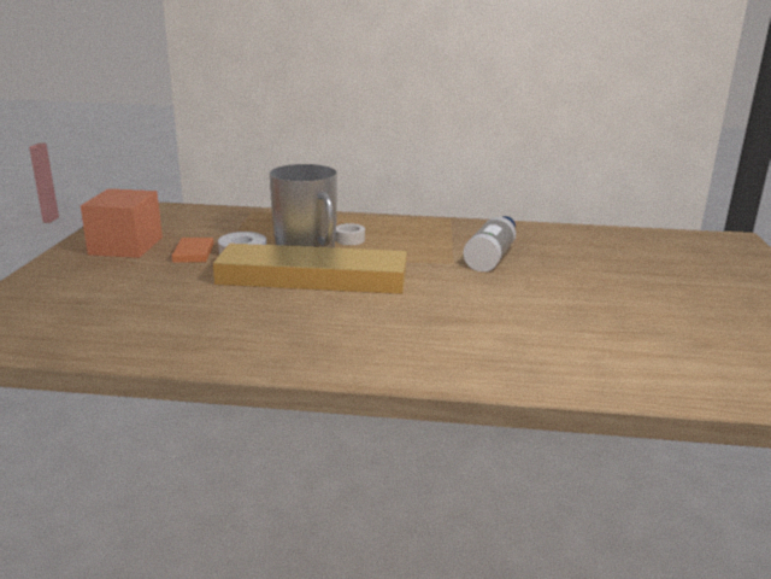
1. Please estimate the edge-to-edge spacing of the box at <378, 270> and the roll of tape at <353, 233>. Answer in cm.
10
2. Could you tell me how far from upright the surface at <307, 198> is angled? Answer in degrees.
1
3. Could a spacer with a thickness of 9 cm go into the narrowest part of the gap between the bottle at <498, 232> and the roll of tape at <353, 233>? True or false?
true
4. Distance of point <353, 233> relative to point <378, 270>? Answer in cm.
19
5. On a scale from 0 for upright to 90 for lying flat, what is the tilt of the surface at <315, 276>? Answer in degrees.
0
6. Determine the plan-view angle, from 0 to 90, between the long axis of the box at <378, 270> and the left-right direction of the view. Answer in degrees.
5
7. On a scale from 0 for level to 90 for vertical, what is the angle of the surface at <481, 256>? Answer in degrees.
90
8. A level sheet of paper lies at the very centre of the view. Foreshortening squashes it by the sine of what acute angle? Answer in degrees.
24
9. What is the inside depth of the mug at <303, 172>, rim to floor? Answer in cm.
11
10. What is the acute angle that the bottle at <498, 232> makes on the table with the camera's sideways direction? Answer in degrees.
67
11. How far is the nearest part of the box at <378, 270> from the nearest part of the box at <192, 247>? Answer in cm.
4
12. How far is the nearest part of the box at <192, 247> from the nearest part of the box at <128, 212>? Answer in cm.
4
